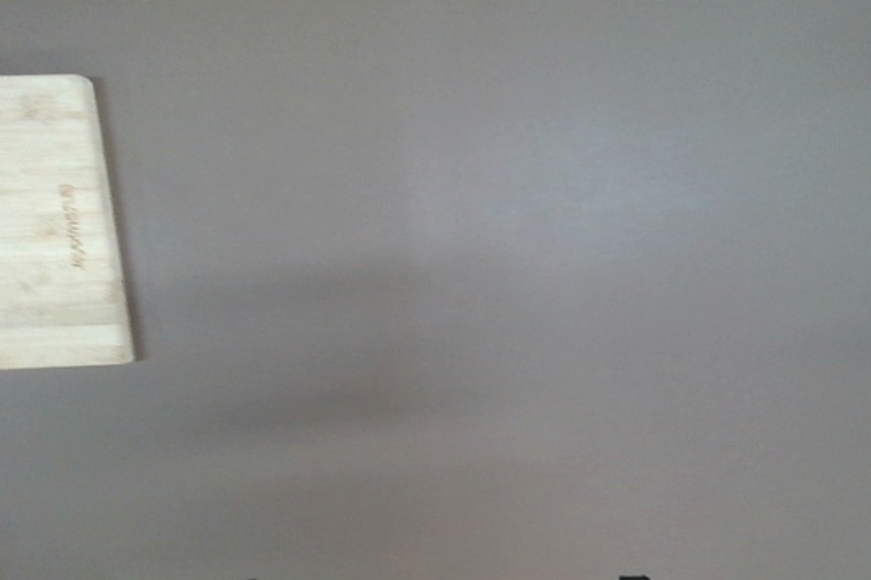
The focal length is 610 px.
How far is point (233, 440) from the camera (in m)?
0.570
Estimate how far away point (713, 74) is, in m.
0.508
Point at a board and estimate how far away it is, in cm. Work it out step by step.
Position in the image: (50, 290)
Opposite edges: (54, 75), (54, 366)
Apparent size = 366 - 75 = 291 px
True size ≈ 24.6 cm
Distance from the camera = focal length * true size / apparent size = 610 * 24.6 / 291 = 51.6 cm
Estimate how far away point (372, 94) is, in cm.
50.8
